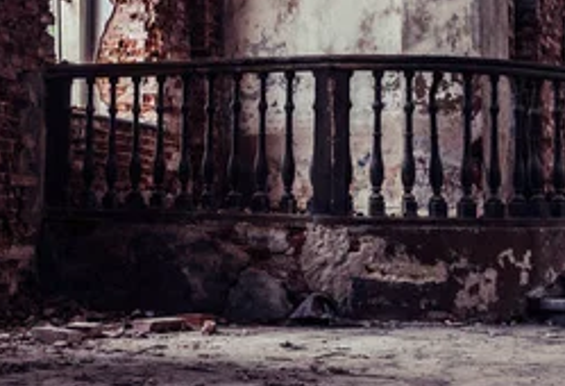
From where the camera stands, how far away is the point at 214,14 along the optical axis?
10.2 m

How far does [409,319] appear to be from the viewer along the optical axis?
701cm

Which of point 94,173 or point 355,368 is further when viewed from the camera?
point 94,173

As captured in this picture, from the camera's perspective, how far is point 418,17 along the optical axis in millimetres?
9509

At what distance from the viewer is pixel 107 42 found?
371 inches

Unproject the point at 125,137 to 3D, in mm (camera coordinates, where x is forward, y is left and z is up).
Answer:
(8815, 1230, 436)

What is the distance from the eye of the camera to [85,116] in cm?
813

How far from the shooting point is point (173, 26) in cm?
973

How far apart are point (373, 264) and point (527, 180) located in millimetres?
1174

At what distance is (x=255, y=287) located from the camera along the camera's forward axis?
7.10m

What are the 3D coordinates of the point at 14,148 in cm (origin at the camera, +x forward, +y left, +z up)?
(734, 176, 29)

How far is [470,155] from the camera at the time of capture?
281 inches

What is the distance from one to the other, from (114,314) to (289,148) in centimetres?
159

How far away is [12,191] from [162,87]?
1231 millimetres

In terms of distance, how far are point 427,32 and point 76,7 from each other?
2.96 m

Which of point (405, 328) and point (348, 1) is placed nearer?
point (405, 328)

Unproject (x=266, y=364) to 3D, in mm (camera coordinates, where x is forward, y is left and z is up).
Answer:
(4979, 72, -746)

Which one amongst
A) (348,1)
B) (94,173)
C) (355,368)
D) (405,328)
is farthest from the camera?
(348,1)

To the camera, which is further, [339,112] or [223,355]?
[339,112]

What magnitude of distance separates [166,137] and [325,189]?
2.64 metres

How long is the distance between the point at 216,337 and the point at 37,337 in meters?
0.96

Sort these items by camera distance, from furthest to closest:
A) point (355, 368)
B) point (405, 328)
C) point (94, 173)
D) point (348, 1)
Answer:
point (348, 1) > point (94, 173) > point (405, 328) > point (355, 368)

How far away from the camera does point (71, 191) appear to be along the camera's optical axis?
7.75m
